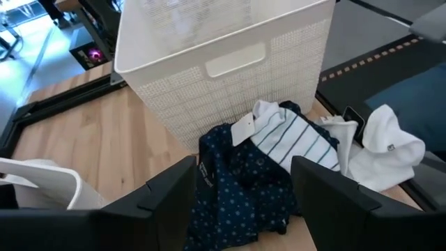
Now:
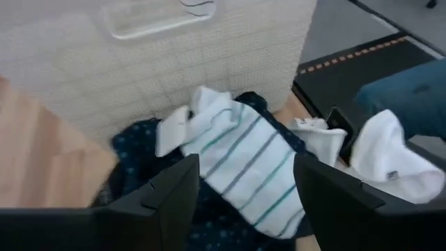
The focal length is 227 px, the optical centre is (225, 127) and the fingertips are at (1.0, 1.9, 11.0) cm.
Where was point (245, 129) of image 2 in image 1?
[289, 123]
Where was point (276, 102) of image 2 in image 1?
[305, 106]
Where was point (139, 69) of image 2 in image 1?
[219, 93]
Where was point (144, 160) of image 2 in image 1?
[224, 149]
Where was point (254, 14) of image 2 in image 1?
[288, 54]
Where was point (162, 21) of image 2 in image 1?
[236, 65]
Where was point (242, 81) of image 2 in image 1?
[281, 94]
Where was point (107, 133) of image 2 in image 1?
[193, 136]
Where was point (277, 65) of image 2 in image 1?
[304, 81]
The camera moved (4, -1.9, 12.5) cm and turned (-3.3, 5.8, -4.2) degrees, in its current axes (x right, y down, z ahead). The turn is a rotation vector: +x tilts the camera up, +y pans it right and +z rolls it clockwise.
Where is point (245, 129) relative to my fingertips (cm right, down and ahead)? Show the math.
Match in image 1: (289, 123)
Lens distortion: small
With the camera's turn undone = (289, 123) rotated by (3.3, -5.8, 4.2) degrees = (266, 114)
Disparity in x = 266 - 245 = 21 px
Pixels from centre = 266 - 225 = 41 px
Depth = (focal length × move right - pixels from centre × move ahead) / disparity = (227 × 4 - 41 × 12.5) / 21 = (908 - 512.5) / 21 = 395.5 / 21 = 18.8 cm
Right of the camera = (x - centre x) × depth / focal length = (245 - 225) × 18.8 / 227 = 1.7 cm
Down from the camera = (y - centre y) × depth / focal length = (129 - 127) × 18.8 / 227 = 0.2 cm
From the fingertips = (right, down, depth) - fingertips = (1.7, 0.2, 18.8) - (1.0, 1.9, 11.0) = (0.7, -1.7, 7.8) cm
Between the fingers? no
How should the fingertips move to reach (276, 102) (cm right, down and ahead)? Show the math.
Match in image 1: (305, 106)
Lens distortion: small
With the camera's turn undone = (305, 106) rotated by (3.3, -5.8, 4.2) degrees = (282, 99)
Disparity in x = 282 - 276 = 6 px, too small to triangulate
Depth by eye ≈ 30.6 cm
Right of the camera = (x - centre x) × depth / focal length = (276 - 225) × 30.6 / 227 = 6.9 cm
Down from the camera = (y - centre y) × depth / focal length = (102 - 127) × 30.6 / 227 = -3.4 cm
From the fingertips = (right, down, depth) - fingertips = (6.9, -3.4, 30.6) - (1.0, 1.9, 11.0) = (5.9, -5.3, 19.6) cm
Between the fingers? no
